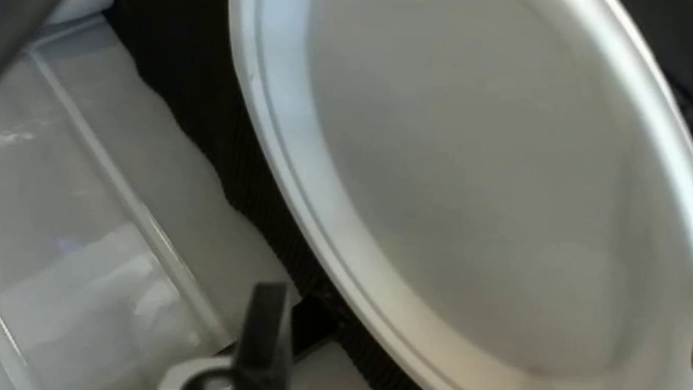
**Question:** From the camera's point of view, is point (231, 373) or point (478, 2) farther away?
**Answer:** Point (478, 2)

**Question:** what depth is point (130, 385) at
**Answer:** 427 millimetres

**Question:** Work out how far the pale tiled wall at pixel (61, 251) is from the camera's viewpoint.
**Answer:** 459 millimetres

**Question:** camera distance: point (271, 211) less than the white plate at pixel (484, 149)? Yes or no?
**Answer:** No

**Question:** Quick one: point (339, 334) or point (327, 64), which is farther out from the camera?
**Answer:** Point (339, 334)

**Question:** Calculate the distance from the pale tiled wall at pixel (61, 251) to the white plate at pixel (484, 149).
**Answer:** 320 millimetres

